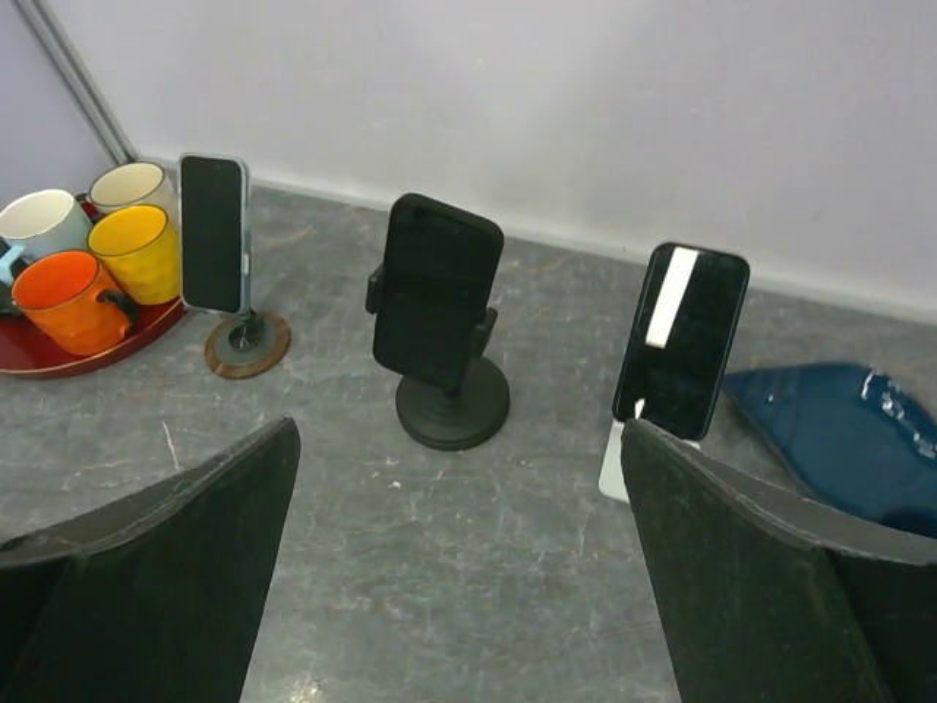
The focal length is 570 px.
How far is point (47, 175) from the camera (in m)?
0.818
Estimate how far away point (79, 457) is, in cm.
55.7
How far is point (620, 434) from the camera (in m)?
0.528
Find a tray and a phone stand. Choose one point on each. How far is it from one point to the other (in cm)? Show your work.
Tray: at (31, 355), depth ≈ 63.5 cm
Phone stand: at (249, 344), depth ≈ 61.8 cm
Gap across the image ≈ 25.4 cm
Depth gap = 63.5 − 61.8 = 1.7 cm
Total distance = √(gap across the image² + depth gap²) = √(25.4² + 1.7²) = 25.5 cm
